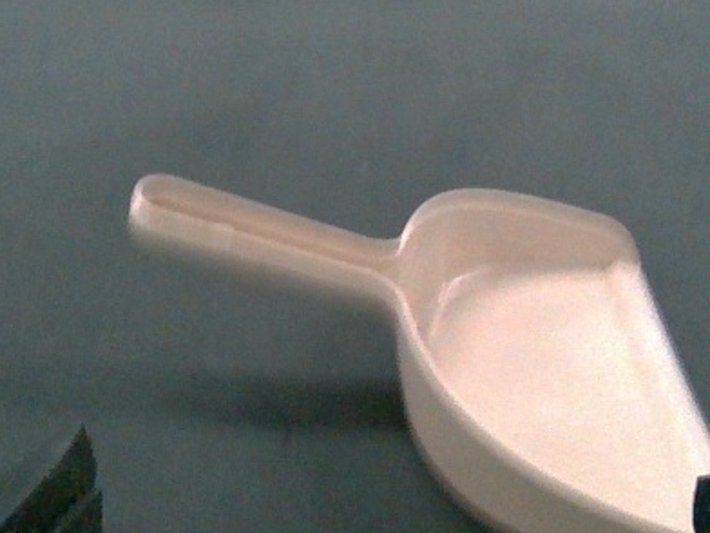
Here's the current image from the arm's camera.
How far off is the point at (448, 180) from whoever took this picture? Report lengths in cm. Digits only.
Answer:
56.5
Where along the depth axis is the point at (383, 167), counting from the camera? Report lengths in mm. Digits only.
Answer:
573
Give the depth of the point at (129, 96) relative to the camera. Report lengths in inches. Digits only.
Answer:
25.9
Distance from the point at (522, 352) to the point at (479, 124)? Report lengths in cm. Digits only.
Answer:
31.7
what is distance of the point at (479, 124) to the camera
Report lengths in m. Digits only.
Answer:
0.659
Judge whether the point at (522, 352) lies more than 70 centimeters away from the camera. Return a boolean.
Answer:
False
